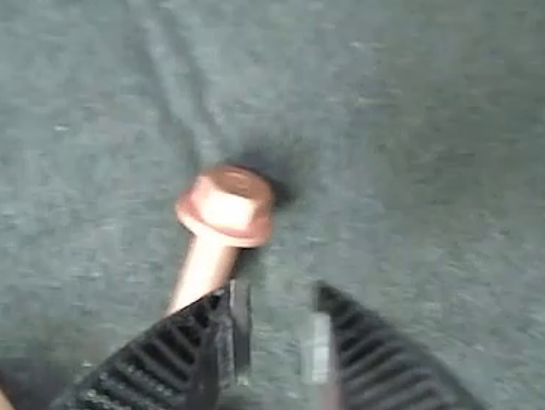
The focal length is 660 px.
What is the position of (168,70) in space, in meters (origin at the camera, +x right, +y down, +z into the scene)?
(-0.025, -0.032, 0.159)

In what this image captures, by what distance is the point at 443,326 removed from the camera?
0.172 metres

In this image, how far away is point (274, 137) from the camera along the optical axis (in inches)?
6.21

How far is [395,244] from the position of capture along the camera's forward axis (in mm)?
164

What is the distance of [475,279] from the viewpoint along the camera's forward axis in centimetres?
16.4

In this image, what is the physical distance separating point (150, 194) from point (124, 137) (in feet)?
0.054

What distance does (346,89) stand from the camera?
0.488ft

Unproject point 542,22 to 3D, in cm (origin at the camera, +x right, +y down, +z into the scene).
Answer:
(5.6, -3.8, 13.4)

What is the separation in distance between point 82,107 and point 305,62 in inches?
2.32

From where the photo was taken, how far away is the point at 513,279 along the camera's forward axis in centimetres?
16.2

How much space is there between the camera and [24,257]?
0.633ft

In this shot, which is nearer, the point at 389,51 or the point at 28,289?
the point at 389,51

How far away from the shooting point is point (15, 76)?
0.168m

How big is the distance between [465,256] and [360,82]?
51mm

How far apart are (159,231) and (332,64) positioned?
0.222 feet
